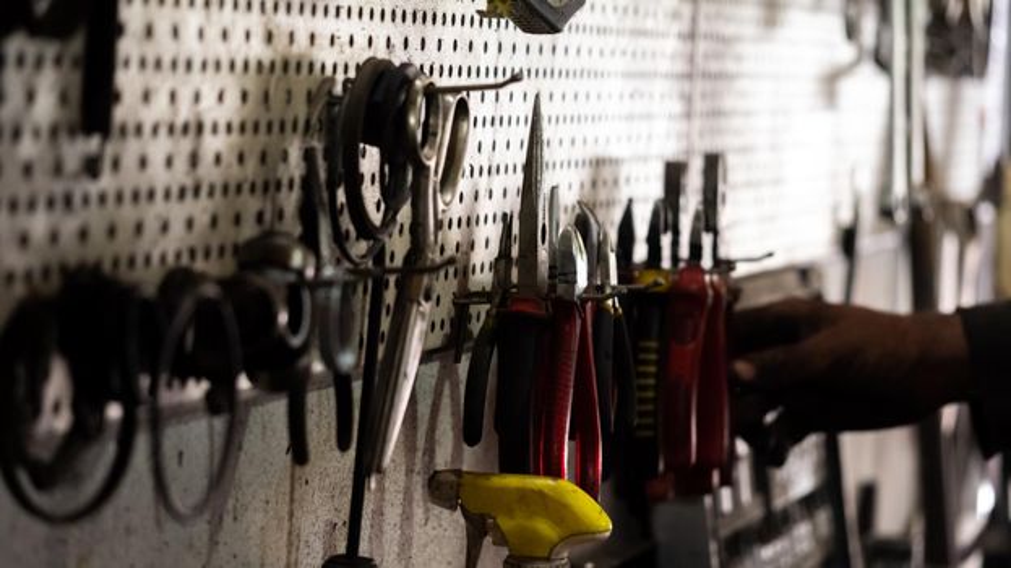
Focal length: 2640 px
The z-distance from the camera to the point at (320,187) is one hundred sixty-three centimetres.
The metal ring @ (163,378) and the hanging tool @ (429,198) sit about twenty-eight centimetres from each other.
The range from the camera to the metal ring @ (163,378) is one hundred forty-six centimetres.
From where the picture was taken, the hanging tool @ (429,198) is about one hundred sixty-eight centimetres away.
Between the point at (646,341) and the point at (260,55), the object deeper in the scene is the point at (646,341).
